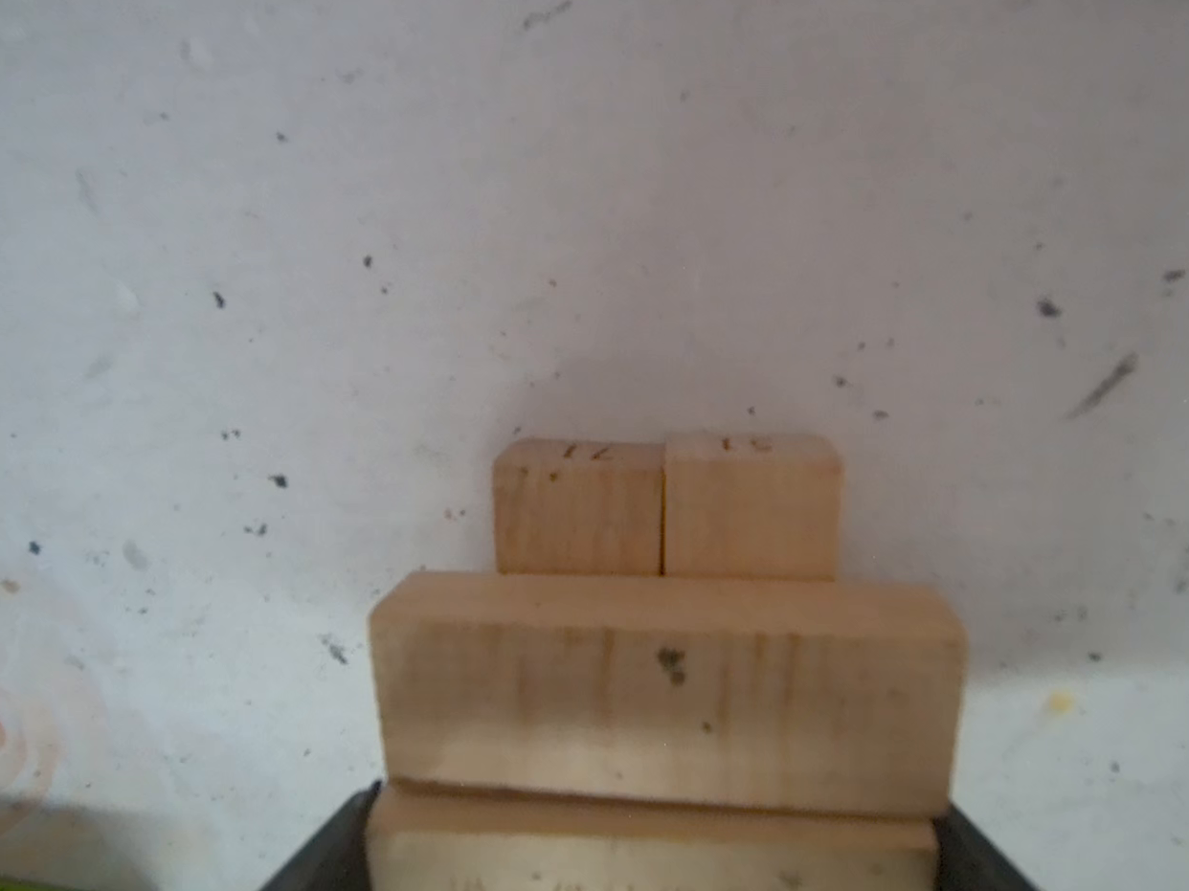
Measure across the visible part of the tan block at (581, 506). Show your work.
Actual size ~ 2.4 cm
Opposite edges: (494, 505), (661, 507)
Size in the image = sqrt((661 - 494)**2 + (507 - 505)**2) = 167 px
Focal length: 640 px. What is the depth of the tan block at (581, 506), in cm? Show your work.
Distance from the camera = focal length * actual size / size in the image = 640 * 2.4 / 167 = 9.2 cm
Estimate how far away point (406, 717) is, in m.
0.085
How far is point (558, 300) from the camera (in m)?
0.099
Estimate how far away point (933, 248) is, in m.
0.093
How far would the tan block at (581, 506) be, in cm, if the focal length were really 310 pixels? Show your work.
Distance from the camera = focal length * actual size / size in the image = 310 * 2.4 / 167 = 4.5 cm
